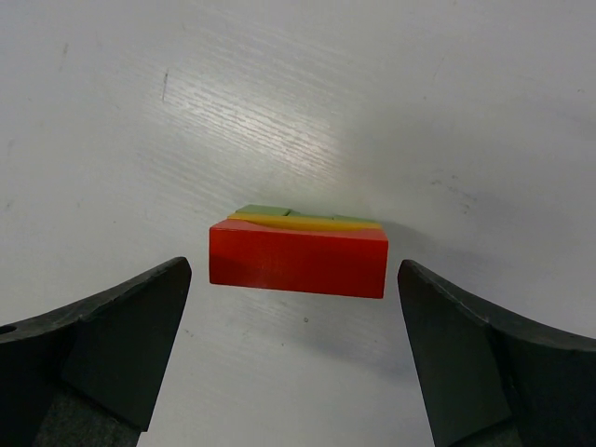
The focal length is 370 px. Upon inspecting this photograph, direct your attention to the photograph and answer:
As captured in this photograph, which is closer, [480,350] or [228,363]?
[480,350]

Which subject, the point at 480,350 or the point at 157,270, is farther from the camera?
the point at 157,270

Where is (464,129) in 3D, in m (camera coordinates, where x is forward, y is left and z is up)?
(0.194, -0.084, 0.048)

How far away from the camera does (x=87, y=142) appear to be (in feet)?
0.724

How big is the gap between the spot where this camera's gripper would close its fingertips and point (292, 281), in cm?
0.8

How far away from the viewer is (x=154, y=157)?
0.217 metres

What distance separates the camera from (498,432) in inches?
2.95

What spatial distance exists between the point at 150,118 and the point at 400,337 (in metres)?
0.197

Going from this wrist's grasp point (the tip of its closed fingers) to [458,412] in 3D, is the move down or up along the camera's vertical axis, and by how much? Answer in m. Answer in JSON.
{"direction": "down", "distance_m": 0.029}

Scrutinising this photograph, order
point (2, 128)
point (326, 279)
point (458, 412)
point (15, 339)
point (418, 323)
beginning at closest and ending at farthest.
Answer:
point (15, 339) → point (458, 412) → point (418, 323) → point (326, 279) → point (2, 128)

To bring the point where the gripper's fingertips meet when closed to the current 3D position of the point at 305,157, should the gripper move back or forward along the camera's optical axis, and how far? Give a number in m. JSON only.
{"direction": "forward", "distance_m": 0.057}

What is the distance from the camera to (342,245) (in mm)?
149

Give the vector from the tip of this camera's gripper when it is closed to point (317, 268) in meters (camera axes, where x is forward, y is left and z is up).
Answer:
(0.003, -0.010, -0.001)

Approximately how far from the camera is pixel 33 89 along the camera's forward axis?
219mm

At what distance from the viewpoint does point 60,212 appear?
23.1cm

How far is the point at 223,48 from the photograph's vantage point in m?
0.202

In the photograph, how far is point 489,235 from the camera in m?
0.201

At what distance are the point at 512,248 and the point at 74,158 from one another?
26.4 cm

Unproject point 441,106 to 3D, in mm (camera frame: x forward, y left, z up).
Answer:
(193, -72, 61)

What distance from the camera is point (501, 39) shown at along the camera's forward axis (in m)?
0.184

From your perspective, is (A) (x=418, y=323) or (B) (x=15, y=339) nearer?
(B) (x=15, y=339)

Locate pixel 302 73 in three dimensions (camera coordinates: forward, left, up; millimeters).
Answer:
(199, 2, 81)

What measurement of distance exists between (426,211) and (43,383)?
0.595 feet

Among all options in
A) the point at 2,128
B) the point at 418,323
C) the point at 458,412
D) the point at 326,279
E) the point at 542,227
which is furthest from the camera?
the point at 2,128

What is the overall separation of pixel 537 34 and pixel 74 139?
26.5 centimetres

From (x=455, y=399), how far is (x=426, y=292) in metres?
0.032

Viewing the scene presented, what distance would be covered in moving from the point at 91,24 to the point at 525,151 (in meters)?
0.252
